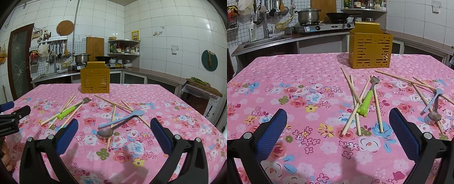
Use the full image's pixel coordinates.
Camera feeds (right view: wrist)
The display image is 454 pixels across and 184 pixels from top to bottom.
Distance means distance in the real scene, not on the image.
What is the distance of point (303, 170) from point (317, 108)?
0.453 ft

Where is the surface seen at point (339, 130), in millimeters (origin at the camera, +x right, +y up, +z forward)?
(-1, -69, 216)

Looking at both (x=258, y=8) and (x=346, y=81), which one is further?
(x=258, y=8)

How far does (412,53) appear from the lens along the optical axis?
1102 mm

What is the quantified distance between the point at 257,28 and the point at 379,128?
159.5 centimetres

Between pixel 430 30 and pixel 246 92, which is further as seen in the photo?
pixel 430 30

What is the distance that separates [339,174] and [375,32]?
487mm

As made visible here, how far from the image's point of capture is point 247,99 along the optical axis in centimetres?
26.2

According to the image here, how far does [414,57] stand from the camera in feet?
1.878

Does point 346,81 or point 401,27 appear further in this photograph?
point 401,27

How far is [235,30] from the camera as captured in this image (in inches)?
36.72

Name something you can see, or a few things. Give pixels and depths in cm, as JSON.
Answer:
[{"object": "pot", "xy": [308, 15], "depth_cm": 110.0}, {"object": "pink floral tablecloth", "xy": [301, 75], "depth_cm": 38.2}, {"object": "metal spoon", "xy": [435, 115], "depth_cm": 20.9}, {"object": "yellow slotted utensil holder", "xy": [370, 47], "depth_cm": 40.5}, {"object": "blue spoon", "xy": [431, 102], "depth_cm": 25.7}, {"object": "green-handled fork", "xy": [366, 98], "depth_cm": 27.5}]

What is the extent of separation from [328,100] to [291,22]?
151.1 cm

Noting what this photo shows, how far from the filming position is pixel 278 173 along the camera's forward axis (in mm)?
135

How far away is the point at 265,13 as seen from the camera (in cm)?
99.4

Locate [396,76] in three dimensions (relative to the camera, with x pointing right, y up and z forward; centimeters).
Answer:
(18.2, 4.6, 37.8)

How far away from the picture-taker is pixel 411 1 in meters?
1.192

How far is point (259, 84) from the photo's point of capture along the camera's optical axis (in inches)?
12.69
